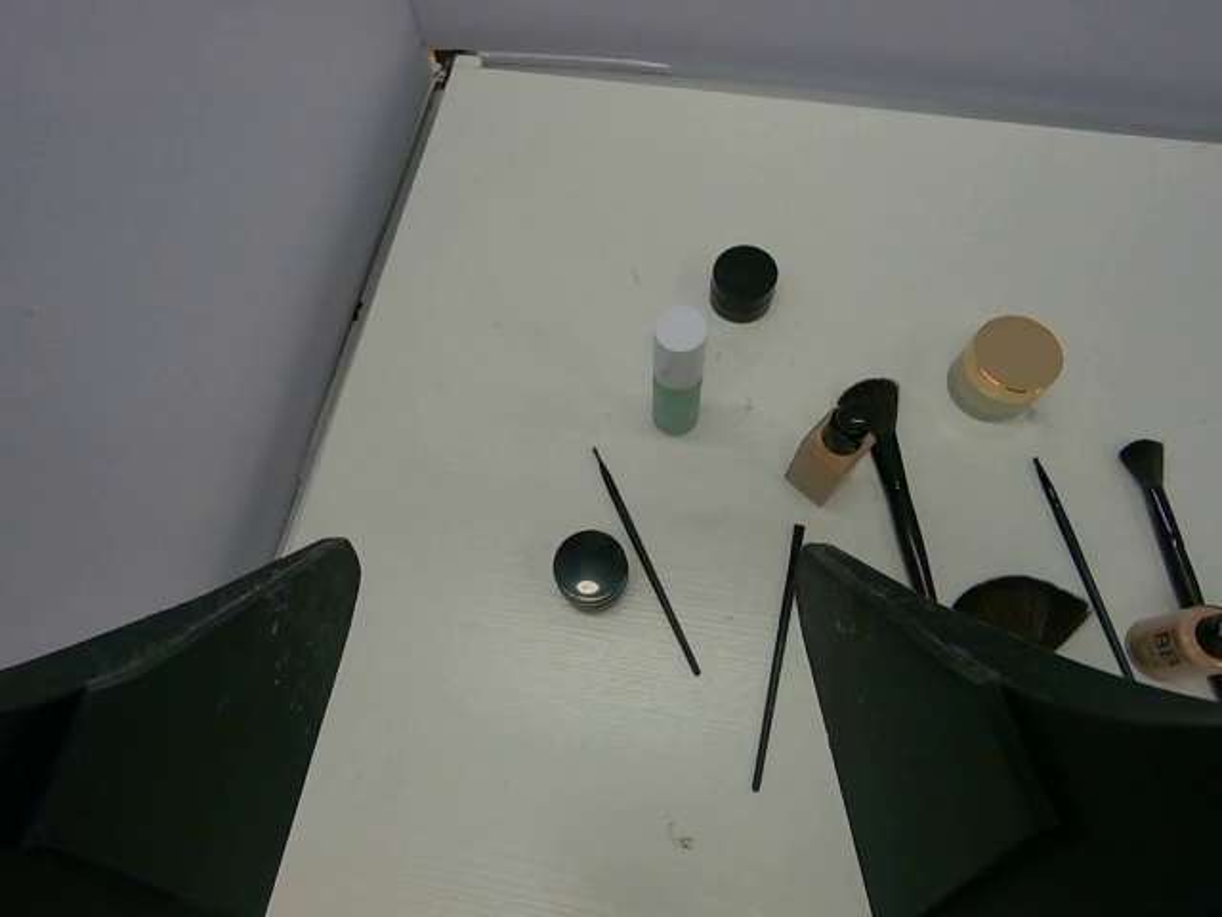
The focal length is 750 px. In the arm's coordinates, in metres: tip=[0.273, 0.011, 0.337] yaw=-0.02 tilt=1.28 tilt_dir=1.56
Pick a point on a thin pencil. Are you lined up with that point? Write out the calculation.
Thin pencil: at (646, 560)
Where the gripper would land, going straight down: (618, 707)
Offset right in the picture ≈ 0.018 m
Offset up in the picture ≈ 0.089 m
Picture right, in the arm's axes = (cos(yaw), sin(yaw)) = (cos(-0.02), sin(-0.02)) = (1.000, -0.020)
Picture up, in the arm's axes = (-sin(yaw), cos(yaw)) = (0.020, 1.000)
Move = offset right × picture right + offset up × picture up = 0.018 × (1.000, -0.020) + 0.089 × (0.020, 1.000) = (0.020, 0.089) m
New position = tip + move = (0.273, 0.011) + (0.020, 0.089) = (0.293, 0.100) m
Length of the move = √(0.020² + 0.089²) = 0.091 m
Lined up (within 0.02 m)? 0.091 ≥ 0.02, so no
